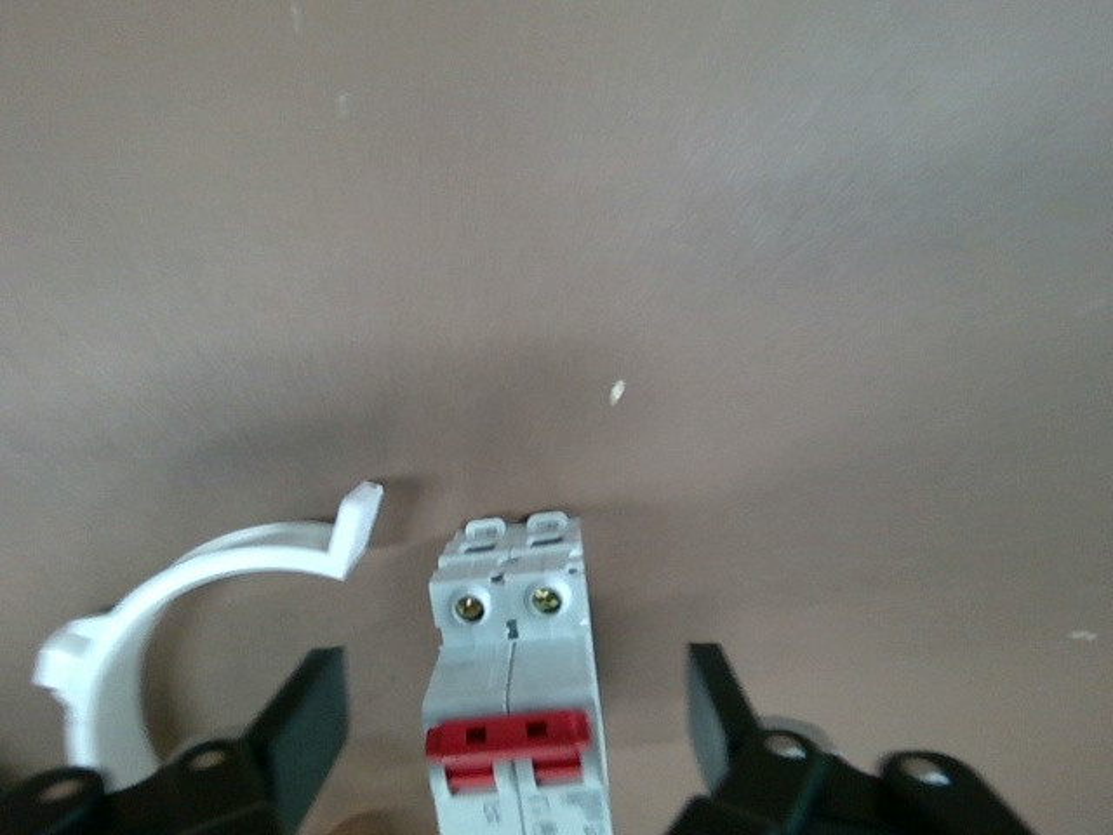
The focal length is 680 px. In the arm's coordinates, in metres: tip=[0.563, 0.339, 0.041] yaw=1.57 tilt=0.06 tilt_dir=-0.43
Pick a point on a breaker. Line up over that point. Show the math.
Breaker: at (515, 696)
Going straight down, the gripper lands at: (516, 665)
Error right in the image ≈ 0.003 m
Error up in the image ≈ 0.009 m (measured parallel to the ground, though from here the point appears below the landing spot)
Image right, in the arm's axes = (cos(yaw), sin(yaw)) = (cos(1.57), sin(1.57)) = (0.001, 1.000)
Image up, in the arm's axes = (-sin(yaw), cos(yaw)) = (-1.000, 0.001)
Move = error right × image right + error up × image up = 0.003 × (0.001, 1.000) + 0.009 × (-1.000, 0.001) = (-0.009, 0.003) m
New position = tip + move = (0.563, 0.339) + (-0.009, 0.003) = (0.554, 0.342) m
Distance to move = √((-0.009)² + 0.003²) = 0.009 m
Lined up to begin with (within 0.02 m)? 0.009 < 0.02, so yes
